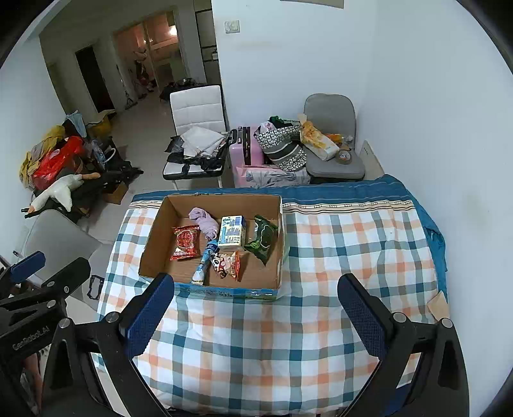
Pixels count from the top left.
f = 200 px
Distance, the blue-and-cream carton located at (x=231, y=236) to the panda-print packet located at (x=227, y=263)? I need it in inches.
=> 3.1 inches.
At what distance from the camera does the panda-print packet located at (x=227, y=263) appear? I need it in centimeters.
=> 47.0 centimeters.
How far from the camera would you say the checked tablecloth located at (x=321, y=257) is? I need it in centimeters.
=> 52.0 centimeters.
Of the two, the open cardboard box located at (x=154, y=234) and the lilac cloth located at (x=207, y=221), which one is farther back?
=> The lilac cloth.
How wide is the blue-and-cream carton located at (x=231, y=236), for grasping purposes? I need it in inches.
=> 2.8 inches.
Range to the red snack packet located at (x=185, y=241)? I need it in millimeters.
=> 534 millimeters.
